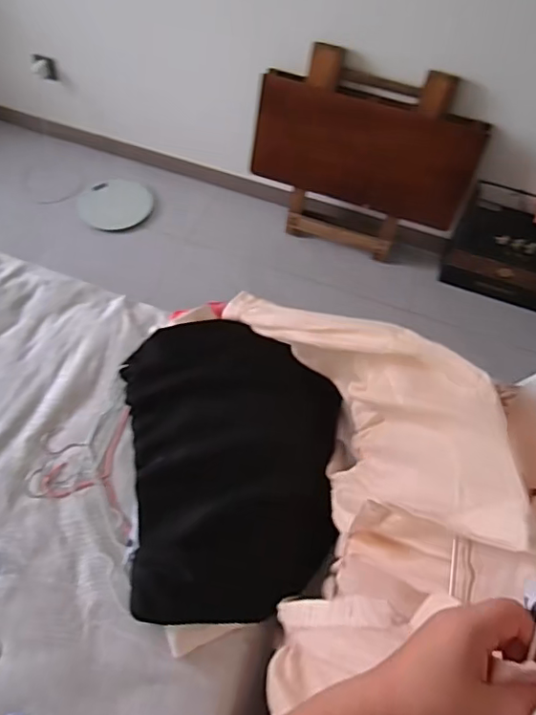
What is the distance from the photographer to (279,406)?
3.221 ft

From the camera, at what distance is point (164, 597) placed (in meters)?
0.840

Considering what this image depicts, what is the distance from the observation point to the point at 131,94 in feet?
6.871

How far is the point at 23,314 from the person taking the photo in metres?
1.105

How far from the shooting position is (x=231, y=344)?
102.2cm

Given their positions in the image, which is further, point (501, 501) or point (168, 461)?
point (168, 461)

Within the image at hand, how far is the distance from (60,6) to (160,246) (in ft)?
3.209

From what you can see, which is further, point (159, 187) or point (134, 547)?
point (159, 187)

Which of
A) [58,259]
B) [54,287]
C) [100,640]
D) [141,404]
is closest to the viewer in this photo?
[100,640]

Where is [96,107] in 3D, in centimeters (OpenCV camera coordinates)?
(-69.0, -100.9, 205.5)

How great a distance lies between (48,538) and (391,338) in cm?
62.4

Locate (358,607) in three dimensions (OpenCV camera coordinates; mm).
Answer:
(93, 250, 605)

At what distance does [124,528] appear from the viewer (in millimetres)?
917

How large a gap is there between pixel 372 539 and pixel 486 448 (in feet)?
0.842

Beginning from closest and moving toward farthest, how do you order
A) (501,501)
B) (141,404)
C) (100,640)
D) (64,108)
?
(501,501) → (100,640) → (141,404) → (64,108)

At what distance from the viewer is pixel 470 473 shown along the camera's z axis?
0.524m

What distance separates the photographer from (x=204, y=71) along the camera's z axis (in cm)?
219.5

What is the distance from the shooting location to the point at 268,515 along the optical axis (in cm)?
99.8

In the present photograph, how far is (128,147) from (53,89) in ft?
1.137

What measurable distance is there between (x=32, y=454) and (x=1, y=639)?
0.882ft

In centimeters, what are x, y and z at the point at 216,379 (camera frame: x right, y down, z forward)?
(-9.4, 3.5, 100.9)

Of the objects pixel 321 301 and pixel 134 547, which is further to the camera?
pixel 321 301

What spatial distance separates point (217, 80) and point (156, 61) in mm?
282
